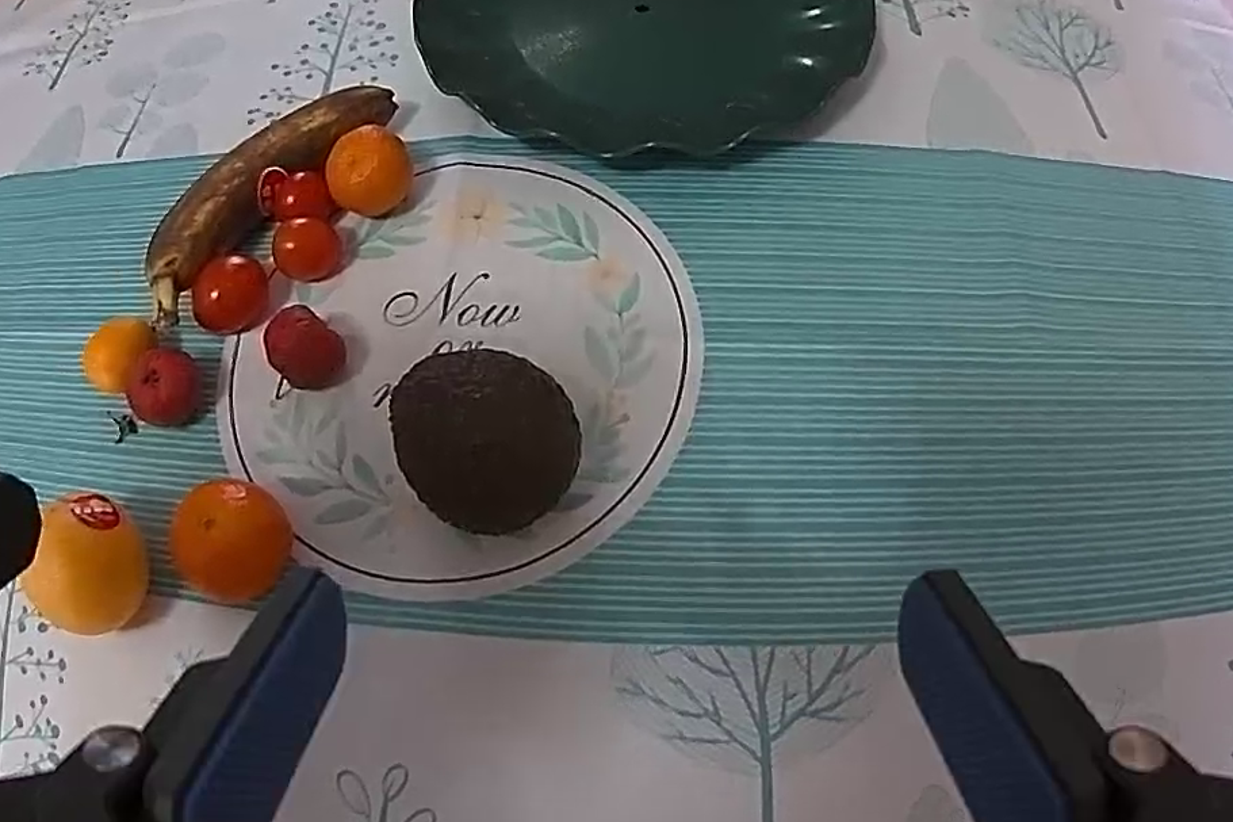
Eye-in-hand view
**Suppose the photo is turned upside down. Does the yellow round fruit at x=88, y=573 end up nearer the top than the browned banana?
A) no
B) yes**
B

**Rejecting the object shown higher in the frame, which of the browned banana or the yellow round fruit at x=88, y=573 would be chosen?
A) the yellow round fruit
B) the browned banana**
A

**Which direction of camera yaw, left or right, would take the yellow round fruit at x=88, y=573 farther from the middle of the image?
A) right
B) left**
A

**To push the browned banana away from the avocado, should I put my hand on the right or left side of the browned banana, as seen from the camera?
A) right
B) left**
A

